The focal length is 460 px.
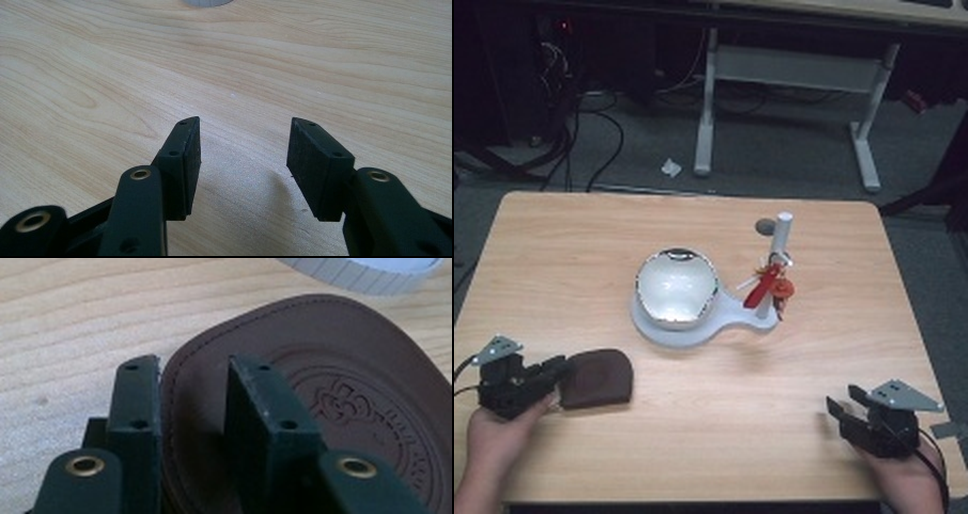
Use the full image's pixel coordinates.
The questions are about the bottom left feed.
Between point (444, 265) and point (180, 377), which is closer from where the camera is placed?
point (180, 377)

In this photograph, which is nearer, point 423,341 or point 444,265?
point 423,341

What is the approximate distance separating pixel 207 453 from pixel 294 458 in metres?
0.028

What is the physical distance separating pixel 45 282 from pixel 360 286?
0.151 metres

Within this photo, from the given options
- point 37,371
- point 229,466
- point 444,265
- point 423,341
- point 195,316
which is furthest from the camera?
point 444,265

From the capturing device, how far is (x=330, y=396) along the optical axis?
5.86 inches

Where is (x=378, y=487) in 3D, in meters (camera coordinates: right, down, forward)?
(0.021, 0.014, 0.069)

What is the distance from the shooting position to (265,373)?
0.323 ft

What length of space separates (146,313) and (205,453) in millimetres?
71

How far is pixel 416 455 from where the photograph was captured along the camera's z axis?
0.478 feet

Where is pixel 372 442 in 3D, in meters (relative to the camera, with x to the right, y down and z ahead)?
(0.041, 0.016, 0.141)

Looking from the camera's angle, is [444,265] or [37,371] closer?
[37,371]

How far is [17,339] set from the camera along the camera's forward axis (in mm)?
124

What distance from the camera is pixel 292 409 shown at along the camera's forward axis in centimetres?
8.5

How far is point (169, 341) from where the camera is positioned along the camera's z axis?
15.4 centimetres

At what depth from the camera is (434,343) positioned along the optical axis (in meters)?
0.238

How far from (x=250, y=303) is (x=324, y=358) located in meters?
0.042

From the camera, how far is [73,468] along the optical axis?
66mm

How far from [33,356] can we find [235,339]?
62 millimetres

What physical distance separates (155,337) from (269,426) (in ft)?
0.273

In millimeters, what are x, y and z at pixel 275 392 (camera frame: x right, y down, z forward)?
(9, 1, 90)

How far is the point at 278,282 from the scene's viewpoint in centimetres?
20.6

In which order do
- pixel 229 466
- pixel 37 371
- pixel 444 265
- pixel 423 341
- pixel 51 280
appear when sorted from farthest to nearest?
pixel 444 265 > pixel 423 341 > pixel 51 280 > pixel 37 371 > pixel 229 466
